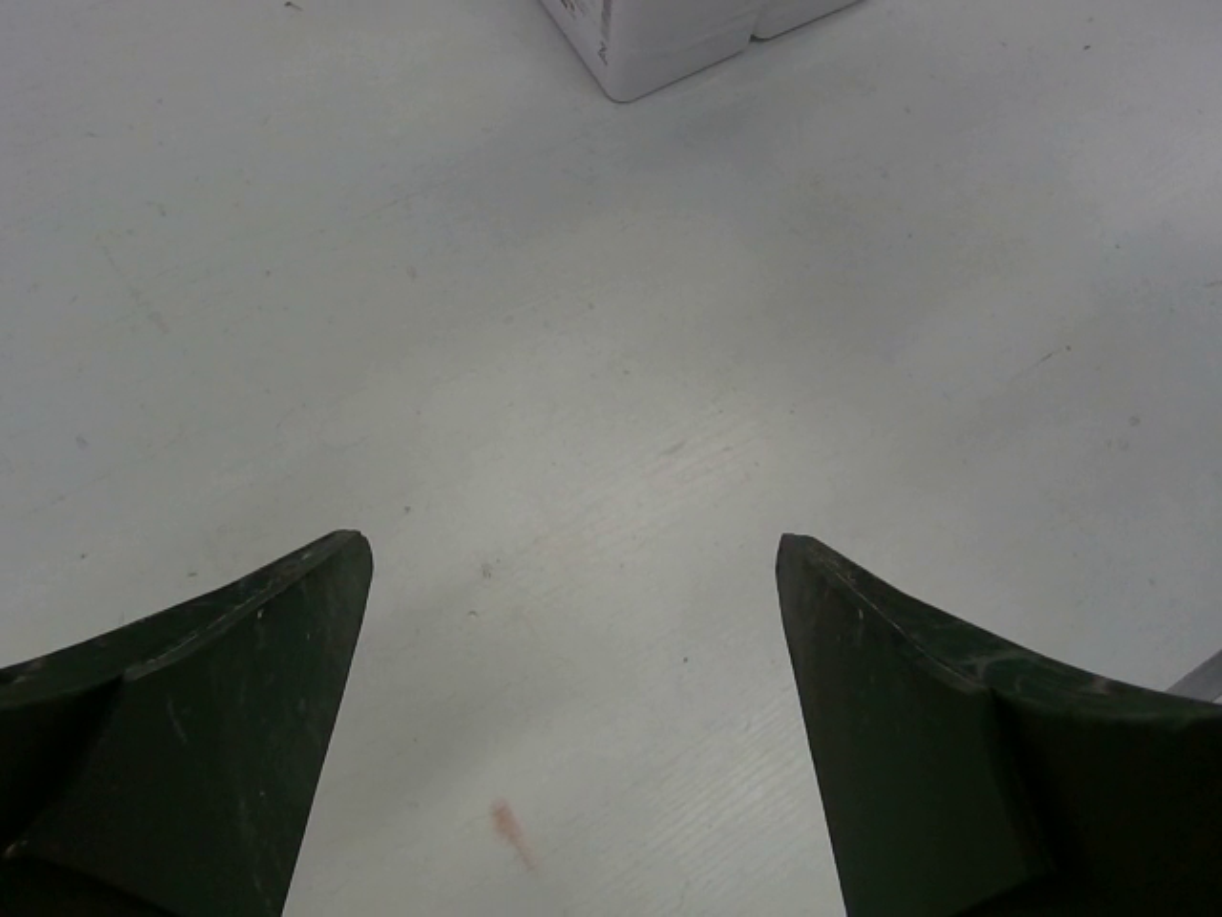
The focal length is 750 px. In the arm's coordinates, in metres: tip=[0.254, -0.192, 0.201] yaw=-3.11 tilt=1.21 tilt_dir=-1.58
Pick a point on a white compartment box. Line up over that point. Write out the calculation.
White compartment box: at (638, 46)
Spot straight below the gripper: (546, 642)
Offset right in the image ≈ 0.037 m
Offset up in the image ≈ 0.281 m
Image right, in the arm's axes = (cos(yaw), sin(yaw)) = (cos(-3.11), sin(-3.11)) = (-1.000, -0.032)
Image up, in the arm's axes = (-sin(yaw), cos(yaw)) = (0.032, -1.000)
Move = offset right * image right + offset up * image up = 0.037 * (-1.000, -0.032) + 0.281 * (0.032, -1.000) = (-0.028, -0.282) m
New position = tip + move = (0.254, -0.192) + (-0.028, -0.282) = (0.226, -0.474) m
Distance to move = sqrt((-0.028)^2 + (-0.282)^2) = 0.283 m
Lined up before moving (within 0.02 m)? 0.283 >= 0.02, so no
